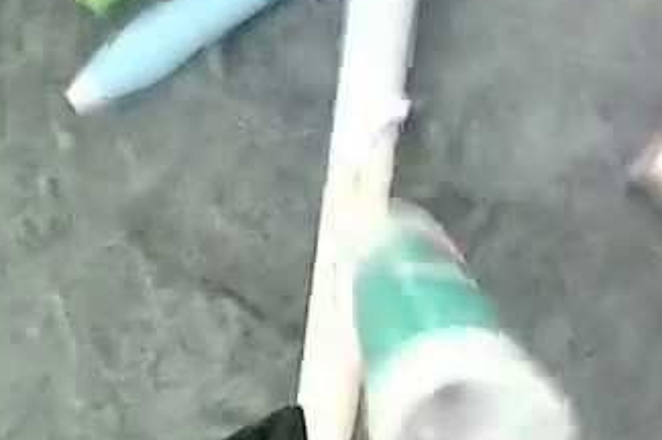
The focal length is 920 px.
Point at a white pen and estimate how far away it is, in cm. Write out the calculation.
Location: (371, 111)
Opposite edges: (330, 149), (395, 157)
Span in pixels = sqrt((395 - 330)^2 + (157 - 149)^2) = 65 px
Real span: about 1.2 cm
Depth = focal length * real span / span in pixels = 920 * 1.2 / 65 = 17.0 cm
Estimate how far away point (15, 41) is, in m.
0.182
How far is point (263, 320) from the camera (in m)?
0.189
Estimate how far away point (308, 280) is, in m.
0.190
